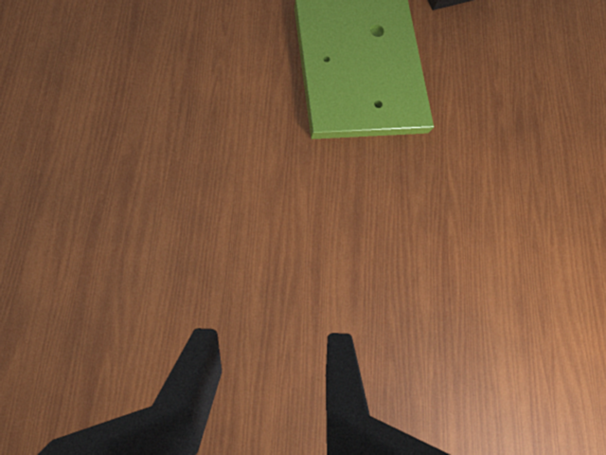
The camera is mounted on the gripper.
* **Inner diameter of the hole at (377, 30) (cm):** 1.2
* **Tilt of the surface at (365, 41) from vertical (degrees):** 90
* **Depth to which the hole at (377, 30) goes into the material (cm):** 0.4
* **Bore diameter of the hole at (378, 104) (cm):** 0.7
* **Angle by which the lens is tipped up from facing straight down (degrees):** 15
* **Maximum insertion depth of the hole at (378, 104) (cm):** 0.8
